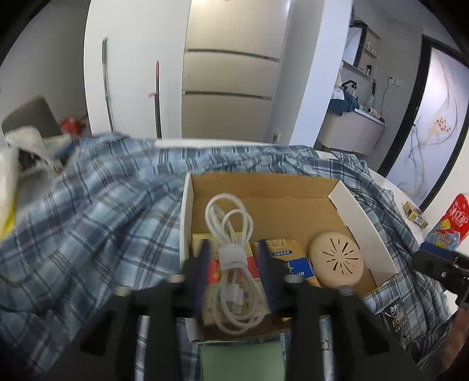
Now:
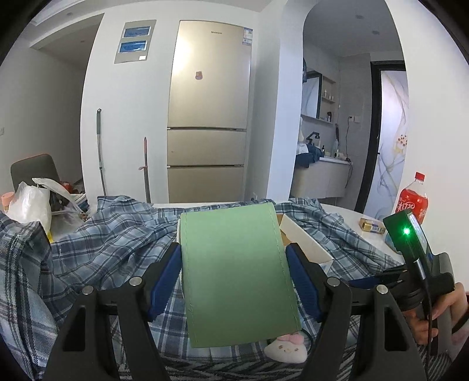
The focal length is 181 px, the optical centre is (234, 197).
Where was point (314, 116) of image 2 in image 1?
[352, 64]
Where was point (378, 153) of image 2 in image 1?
[413, 125]
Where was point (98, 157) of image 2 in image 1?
[104, 87]
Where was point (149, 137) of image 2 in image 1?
[162, 61]
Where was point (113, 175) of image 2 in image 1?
[121, 105]
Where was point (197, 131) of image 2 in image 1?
[220, 55]
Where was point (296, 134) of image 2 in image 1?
[333, 78]
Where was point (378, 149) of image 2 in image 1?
[414, 121]
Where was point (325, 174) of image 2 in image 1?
[357, 127]
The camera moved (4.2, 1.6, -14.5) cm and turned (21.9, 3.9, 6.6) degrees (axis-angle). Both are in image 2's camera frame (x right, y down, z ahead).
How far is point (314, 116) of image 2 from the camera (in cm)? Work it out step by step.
In image 1: (352, 64)
Lens distortion: too large to triangulate
Depth by eye: about 181.9 cm
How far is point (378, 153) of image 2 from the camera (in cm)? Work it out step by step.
In image 1: (413, 125)
Lens distortion: too large to triangulate
Depth by eye: about 148.3 cm
